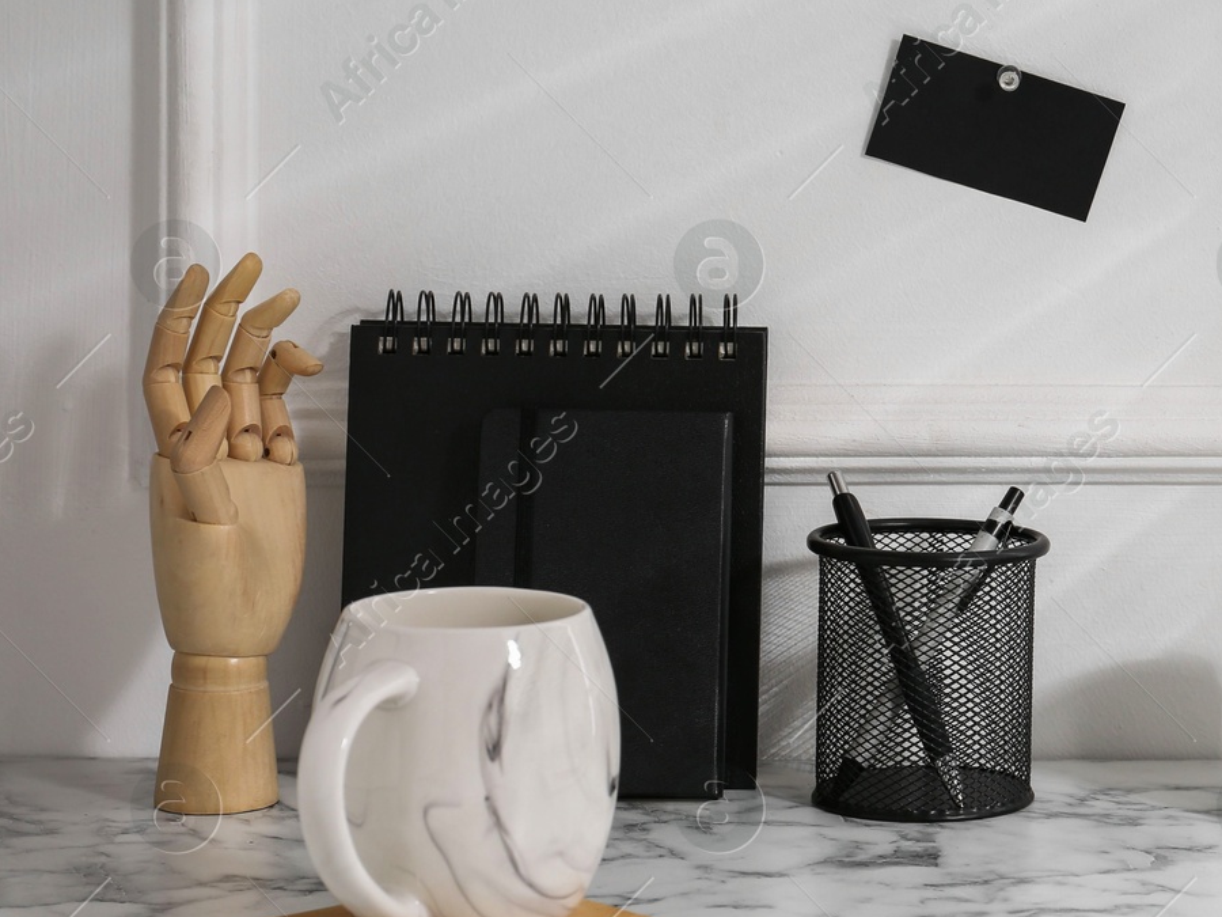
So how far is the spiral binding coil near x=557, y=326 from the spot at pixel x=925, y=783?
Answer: Roughly 236 mm
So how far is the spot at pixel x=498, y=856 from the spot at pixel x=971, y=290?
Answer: Roughly 396 mm
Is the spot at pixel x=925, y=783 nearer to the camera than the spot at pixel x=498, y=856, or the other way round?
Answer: The spot at pixel x=498, y=856
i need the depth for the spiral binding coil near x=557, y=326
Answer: Roughly 1029 mm
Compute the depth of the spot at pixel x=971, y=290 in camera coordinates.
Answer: Roughly 1062 mm
